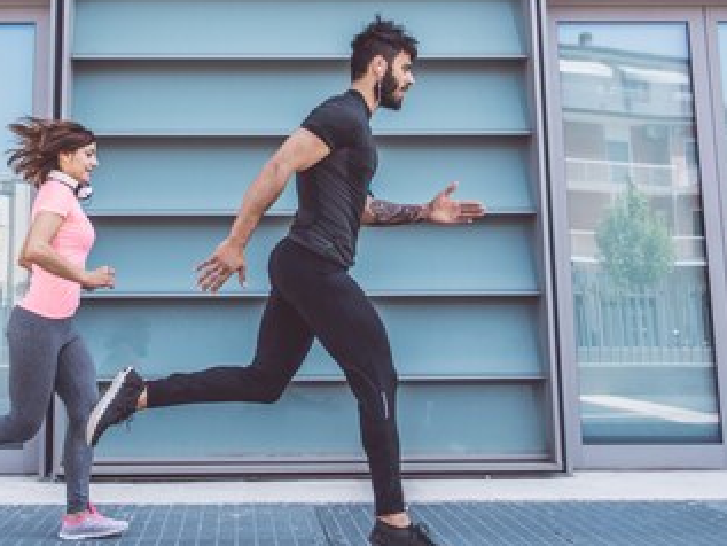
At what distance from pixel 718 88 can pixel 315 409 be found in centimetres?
329

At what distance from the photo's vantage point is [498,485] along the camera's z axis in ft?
14.5

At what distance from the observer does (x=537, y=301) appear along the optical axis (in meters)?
4.71

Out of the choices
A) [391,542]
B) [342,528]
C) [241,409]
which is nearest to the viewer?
[391,542]

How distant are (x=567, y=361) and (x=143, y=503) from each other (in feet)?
8.19

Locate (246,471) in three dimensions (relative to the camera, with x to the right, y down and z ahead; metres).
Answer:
(-0.64, 1.07, 4.27)

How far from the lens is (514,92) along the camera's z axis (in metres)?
4.83

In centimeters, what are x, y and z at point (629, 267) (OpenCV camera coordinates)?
(160, -5, 517)

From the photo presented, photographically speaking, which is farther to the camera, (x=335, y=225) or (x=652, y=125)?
(x=652, y=125)

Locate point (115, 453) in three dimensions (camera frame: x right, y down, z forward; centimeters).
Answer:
(-136, 100, 421)

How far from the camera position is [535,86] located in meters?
4.68

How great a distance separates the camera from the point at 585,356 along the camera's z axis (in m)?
5.07

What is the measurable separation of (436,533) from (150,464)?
164 cm

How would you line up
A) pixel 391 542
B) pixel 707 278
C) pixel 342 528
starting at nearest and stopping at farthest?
pixel 391 542, pixel 342 528, pixel 707 278

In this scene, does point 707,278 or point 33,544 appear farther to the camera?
point 707,278

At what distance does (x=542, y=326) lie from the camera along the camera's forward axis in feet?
15.3

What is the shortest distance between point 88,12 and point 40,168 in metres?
1.59

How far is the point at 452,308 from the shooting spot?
4.69 meters

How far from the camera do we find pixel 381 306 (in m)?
4.60

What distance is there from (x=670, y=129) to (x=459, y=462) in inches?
99.3

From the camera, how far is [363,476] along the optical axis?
4416 mm

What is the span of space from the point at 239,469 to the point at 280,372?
1.34 m

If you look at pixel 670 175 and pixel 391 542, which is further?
pixel 670 175
